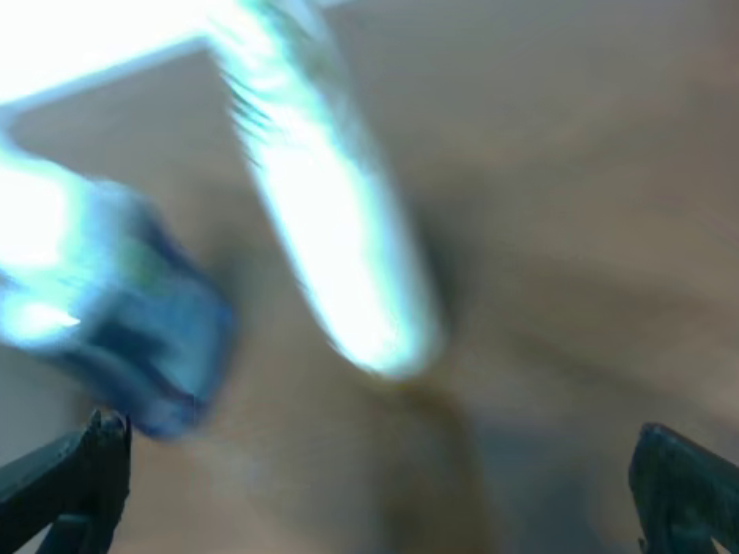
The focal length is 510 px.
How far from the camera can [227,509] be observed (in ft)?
0.734

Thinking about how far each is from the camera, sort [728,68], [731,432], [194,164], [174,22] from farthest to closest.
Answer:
[174,22]
[194,164]
[728,68]
[731,432]

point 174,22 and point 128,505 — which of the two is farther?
point 174,22

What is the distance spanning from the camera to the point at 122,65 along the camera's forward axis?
1.839 feet

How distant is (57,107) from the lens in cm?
54.6

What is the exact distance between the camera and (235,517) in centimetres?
22.0

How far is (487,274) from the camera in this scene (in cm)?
27.0

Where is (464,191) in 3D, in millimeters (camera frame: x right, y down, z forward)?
(58, -53, 314)

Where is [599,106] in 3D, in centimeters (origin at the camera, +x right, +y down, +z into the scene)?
(15.3, -11.4, 33.5)

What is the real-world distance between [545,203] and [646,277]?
0.071 m

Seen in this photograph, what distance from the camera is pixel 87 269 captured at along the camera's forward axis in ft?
0.596

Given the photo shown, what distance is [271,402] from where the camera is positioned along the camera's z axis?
25.3 cm

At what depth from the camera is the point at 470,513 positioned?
7.82 inches

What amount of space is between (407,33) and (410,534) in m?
0.420

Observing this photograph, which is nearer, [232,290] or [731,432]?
[731,432]

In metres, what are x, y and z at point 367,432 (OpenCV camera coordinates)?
(-0.001, 0.070, 0.230)

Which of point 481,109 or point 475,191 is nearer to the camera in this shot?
point 475,191

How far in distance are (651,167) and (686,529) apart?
0.259 m

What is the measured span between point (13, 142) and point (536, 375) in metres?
0.553

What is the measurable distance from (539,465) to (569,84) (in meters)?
0.273

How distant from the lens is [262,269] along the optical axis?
1.025 feet

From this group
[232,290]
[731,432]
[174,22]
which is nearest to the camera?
[731,432]

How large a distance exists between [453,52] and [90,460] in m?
0.421
